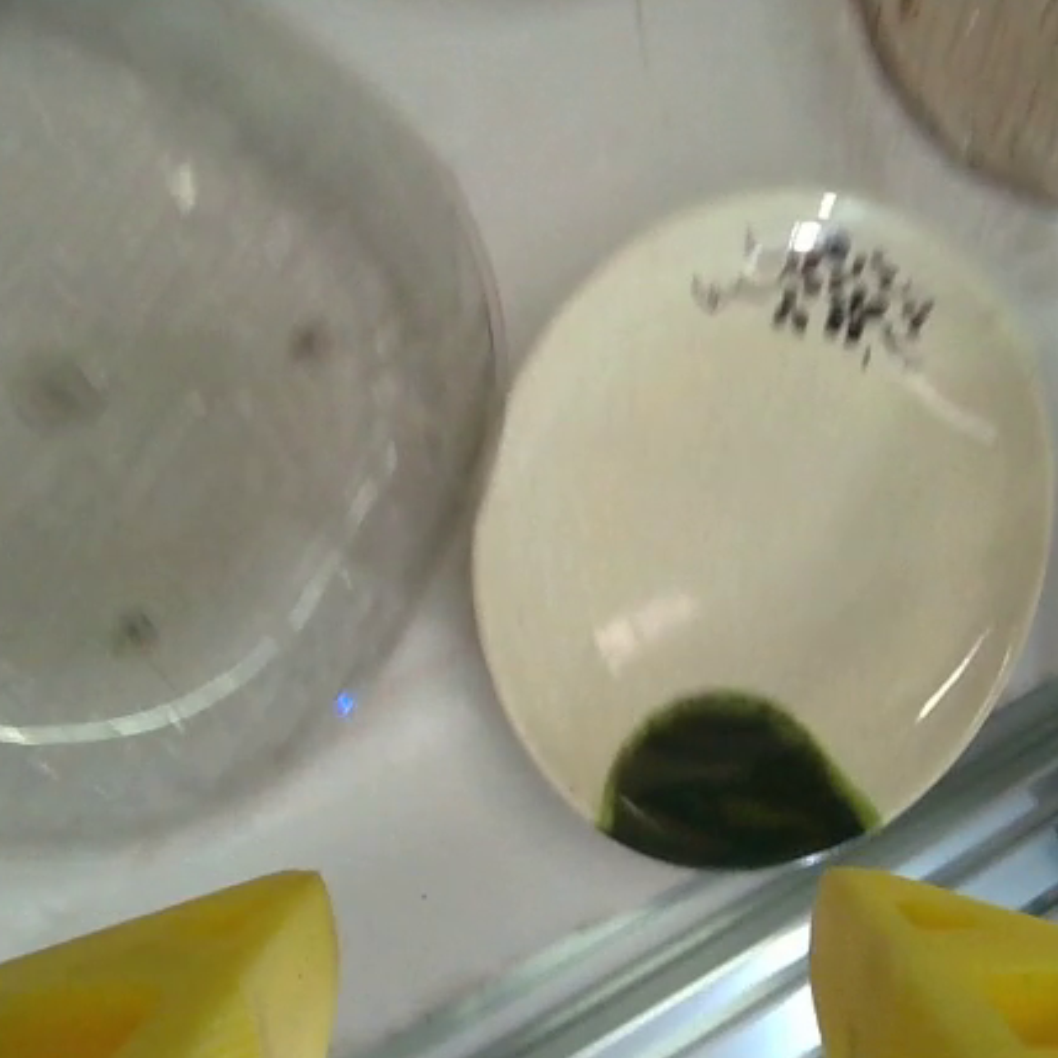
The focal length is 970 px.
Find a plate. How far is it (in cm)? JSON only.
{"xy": [760, 541], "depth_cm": 23.1}
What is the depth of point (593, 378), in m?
0.207
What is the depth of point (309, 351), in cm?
18.4
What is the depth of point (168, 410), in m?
0.176
